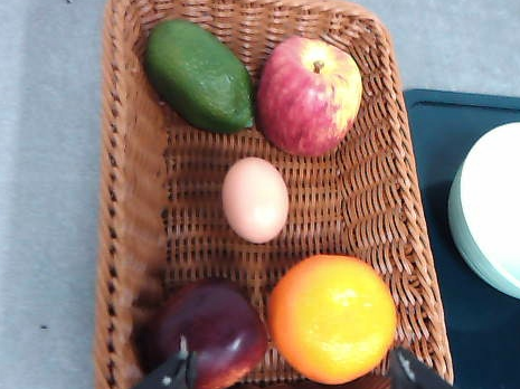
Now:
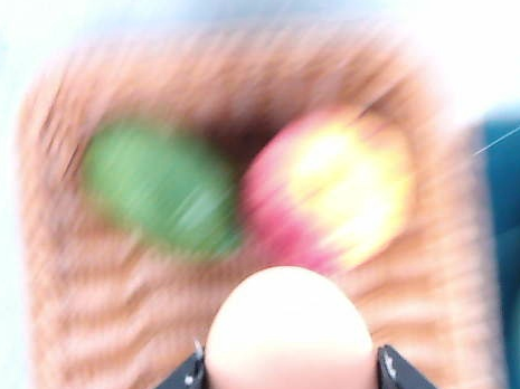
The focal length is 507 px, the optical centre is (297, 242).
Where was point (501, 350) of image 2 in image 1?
[440, 240]
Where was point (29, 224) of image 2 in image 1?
[122, 58]
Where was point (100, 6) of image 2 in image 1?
out of view
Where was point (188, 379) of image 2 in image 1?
on the gripper
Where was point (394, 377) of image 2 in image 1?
on the gripper
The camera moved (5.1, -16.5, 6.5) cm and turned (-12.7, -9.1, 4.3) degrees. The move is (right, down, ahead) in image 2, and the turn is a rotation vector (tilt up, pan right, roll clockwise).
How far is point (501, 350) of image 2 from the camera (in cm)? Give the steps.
In image 1: (440, 240)
Lens distortion: small
Without the rotation = (440, 240) rotated by (12.7, 9.1, -4.3) degrees = (533, 107)
Parallax in y = 107 - 350 = -243 px
Pixels from centre = 107 - 242 = -135 px
Depth = (focal length * move down - pixels from centre * move ahead) / parallax = (507 * (-16.5) - (-135) * 6.5) / (-243) = (-8365.5 - (-877.5)) / (-243) = -7488 / (-243) = 30.8 cm
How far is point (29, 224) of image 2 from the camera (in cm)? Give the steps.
In image 1: (122, 58)
Lens distortion: small
Without the rotation = (122, 58) rotated by (12.7, 9.1, -4.3) degrees = (176, -58)
Parallax in y = -58 - 224 = -282 px
Pixels from centre = -58 - 242 = -300 px
Depth = (focal length * move down - pixels from centre * move ahead) / parallax = (507 * (-16.5) - (-300) * 6.5) / (-282) = (-8365.5 - (-1950)) / (-282) = -6415.5 / (-282) = 22.8 cm
